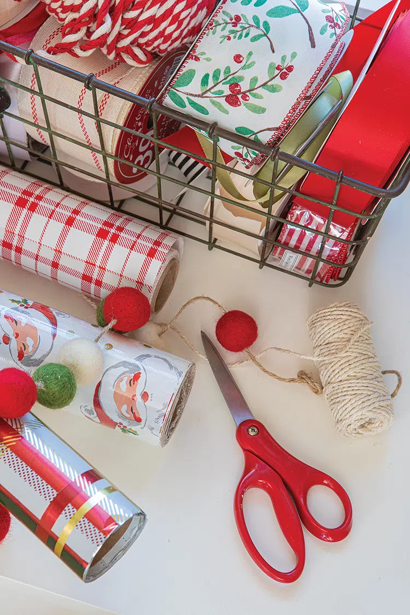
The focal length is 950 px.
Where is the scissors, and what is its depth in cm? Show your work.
Position in the image: (275, 478)
Edge pixels: (203, 333), (302, 569)
Span in pixels = sqrt((302 - 203)^2 + (569 - 333)^2) = 256 px
Actual span: about 19.7 cm
Distance from the camera = focal length * actual span / span in pixels = 950 * 19.7 / 256 = 73.1 cm
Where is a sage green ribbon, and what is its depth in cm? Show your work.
Position in the image: (292, 142)
Edge pixels: (231, 196), (351, 87)
Span in pixels = sqrt((351 - 231)^2 + (196 - 87)^2) = 162 px
Actual span: about 12.4 cm
Distance from the camera = focal length * actual span / span in pixels = 950 * 12.4 / 162 = 72.7 cm
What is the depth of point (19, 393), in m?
0.632
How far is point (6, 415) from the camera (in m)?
0.637
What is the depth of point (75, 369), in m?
0.706
